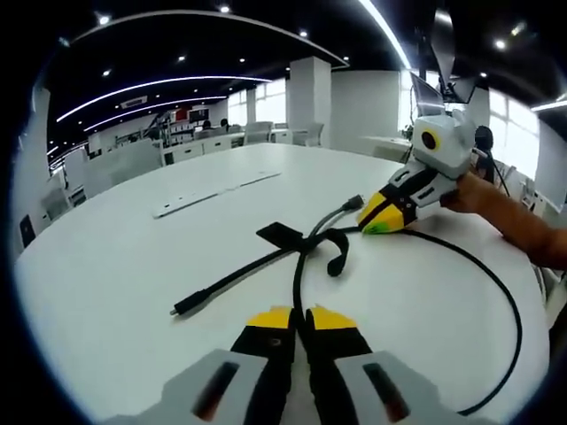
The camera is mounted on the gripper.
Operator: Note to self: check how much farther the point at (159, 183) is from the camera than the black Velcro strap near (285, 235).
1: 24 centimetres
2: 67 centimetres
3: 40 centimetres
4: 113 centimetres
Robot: 1
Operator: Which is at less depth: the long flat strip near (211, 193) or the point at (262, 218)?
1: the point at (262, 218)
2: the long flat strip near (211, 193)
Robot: 1
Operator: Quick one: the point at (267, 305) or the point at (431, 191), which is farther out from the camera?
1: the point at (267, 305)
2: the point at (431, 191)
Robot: 2
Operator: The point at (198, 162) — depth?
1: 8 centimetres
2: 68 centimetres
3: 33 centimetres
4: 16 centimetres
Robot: 2
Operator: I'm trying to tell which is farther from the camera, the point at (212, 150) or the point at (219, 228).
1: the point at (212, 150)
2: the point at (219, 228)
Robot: 1
